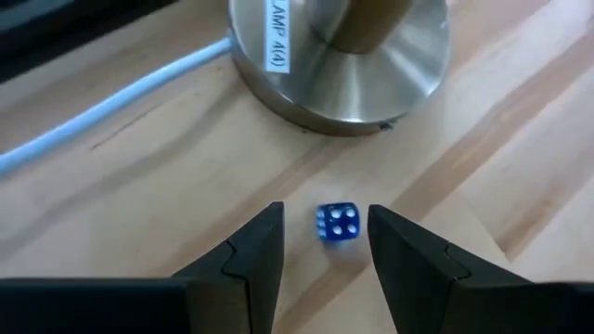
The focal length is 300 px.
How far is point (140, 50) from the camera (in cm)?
11.7
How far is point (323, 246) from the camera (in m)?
0.121
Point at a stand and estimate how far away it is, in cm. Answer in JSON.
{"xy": [339, 56], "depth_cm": 11.8}
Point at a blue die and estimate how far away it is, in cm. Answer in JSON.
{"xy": [338, 224], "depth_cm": 11.3}
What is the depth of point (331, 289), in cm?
11.9
